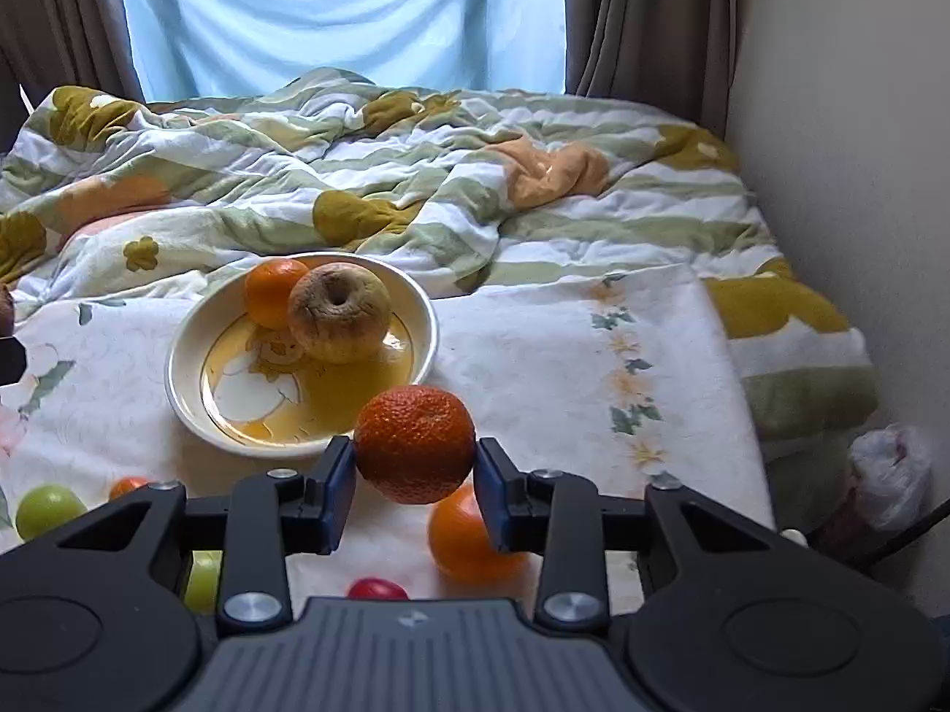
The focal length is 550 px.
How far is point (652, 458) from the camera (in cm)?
31.7
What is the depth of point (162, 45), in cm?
141.9
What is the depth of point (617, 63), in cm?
121.8
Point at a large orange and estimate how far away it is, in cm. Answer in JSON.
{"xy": [412, 433], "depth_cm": 13.1}
